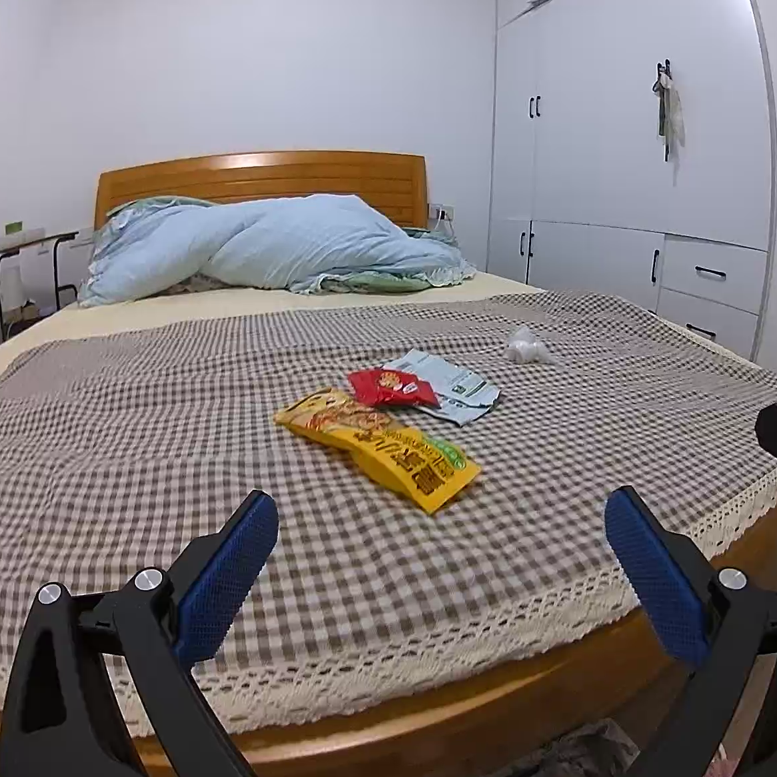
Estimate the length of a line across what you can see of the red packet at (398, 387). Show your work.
True size ≈ 9.3 cm
Edge pixels: (352, 387), (431, 387)
Size in the image = 431 − 352 = 79 px
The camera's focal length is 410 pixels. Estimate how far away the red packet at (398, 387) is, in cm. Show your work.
Distance = focal length × true size ÷ size in the image = 410 × 9.3 ÷ 79 = 48.3 cm
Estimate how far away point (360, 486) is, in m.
0.306
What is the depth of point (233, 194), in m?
1.669
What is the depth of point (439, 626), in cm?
19.0
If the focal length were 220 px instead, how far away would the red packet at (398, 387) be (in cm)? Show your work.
Distance = focal length × true size ÷ size in the image = 220 × 9.3 ÷ 79 = 25.9 cm
